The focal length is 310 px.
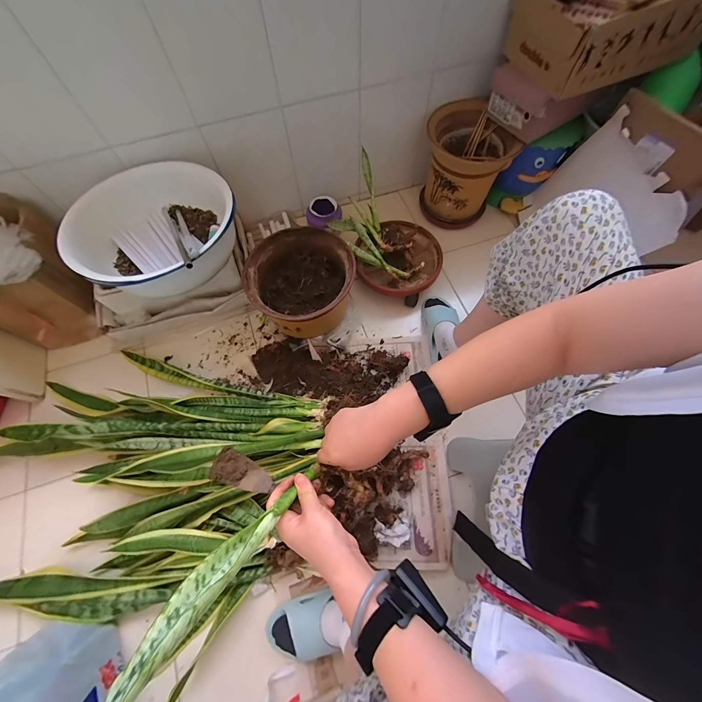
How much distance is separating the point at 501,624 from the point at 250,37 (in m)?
1.073

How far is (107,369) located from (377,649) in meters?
1.003

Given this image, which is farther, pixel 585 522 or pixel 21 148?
pixel 21 148

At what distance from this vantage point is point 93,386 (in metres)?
0.900

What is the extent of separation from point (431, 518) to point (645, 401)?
1.828 ft

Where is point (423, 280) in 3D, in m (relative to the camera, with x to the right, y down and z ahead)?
(0.211, -0.205, 0.894)

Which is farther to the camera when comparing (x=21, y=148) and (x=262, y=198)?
(x=262, y=198)

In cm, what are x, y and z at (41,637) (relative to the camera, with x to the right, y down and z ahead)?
(-57.4, 53.2, 56.9)

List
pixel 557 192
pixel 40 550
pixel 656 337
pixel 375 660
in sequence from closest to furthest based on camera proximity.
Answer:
pixel 656 337 → pixel 375 660 → pixel 40 550 → pixel 557 192

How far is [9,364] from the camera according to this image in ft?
2.488

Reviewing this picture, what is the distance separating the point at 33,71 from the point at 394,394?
896 millimetres

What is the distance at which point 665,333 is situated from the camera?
25.6 centimetres

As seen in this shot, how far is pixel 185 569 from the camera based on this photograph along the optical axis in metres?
0.615

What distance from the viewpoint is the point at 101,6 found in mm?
535

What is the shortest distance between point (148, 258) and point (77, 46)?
37.9 centimetres

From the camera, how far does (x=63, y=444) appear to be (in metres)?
0.718

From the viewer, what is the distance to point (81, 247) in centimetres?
68.2

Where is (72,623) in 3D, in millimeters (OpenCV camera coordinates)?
(-532, 521, 587)

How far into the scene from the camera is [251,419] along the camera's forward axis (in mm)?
690

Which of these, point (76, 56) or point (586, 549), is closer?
point (586, 549)

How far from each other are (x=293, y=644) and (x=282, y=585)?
0.096m

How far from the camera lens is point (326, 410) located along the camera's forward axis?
2.103 ft

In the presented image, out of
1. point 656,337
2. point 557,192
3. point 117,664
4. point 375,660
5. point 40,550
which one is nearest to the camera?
point 656,337
